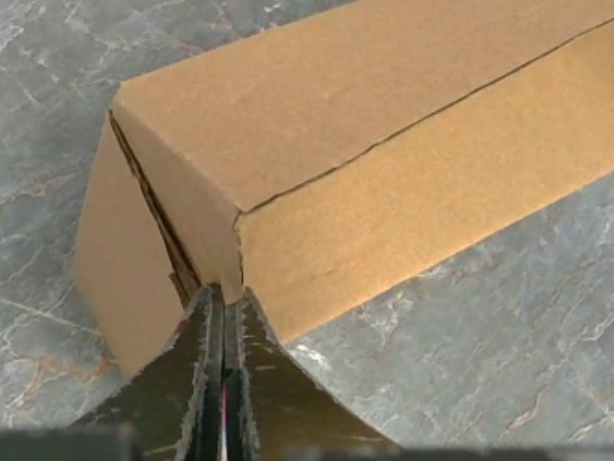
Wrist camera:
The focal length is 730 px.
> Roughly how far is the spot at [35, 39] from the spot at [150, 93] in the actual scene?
7.5 in
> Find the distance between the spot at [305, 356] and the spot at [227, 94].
7.7 in
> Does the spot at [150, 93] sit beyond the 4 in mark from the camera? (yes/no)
yes
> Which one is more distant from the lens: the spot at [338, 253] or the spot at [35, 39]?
the spot at [35, 39]
